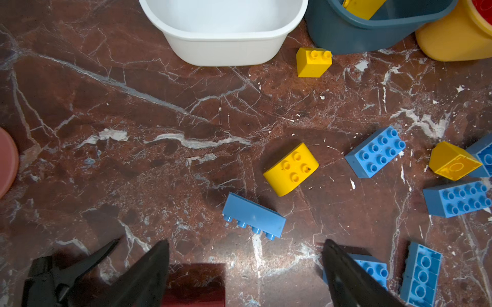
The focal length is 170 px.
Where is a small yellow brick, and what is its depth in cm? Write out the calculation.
Pixel: (313, 59)
Endpoints: (296, 62), (331, 62)
Apparent size = 331 - 296 = 35 px
Physical size ~ 4.2 cm
Depth = focal length * physical size / apparent size = 170 * 4.2 / 35 = 20.4 cm
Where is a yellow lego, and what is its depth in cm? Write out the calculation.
Pixel: (286, 175)
Endpoints: (272, 186), (311, 154)
Apparent size = sqrt((311 - 272)**2 + (186 - 154)**2) = 50 px
Physical size ~ 5.9 cm
Depth = focal length * physical size / apparent size = 170 * 5.9 / 50 = 20.1 cm
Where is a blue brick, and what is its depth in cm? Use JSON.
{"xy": [383, 145], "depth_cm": 21.1}
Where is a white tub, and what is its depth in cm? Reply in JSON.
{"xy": [219, 35], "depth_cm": 15.8}
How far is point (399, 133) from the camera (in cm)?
23.8
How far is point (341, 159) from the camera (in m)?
0.23
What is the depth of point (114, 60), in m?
0.21
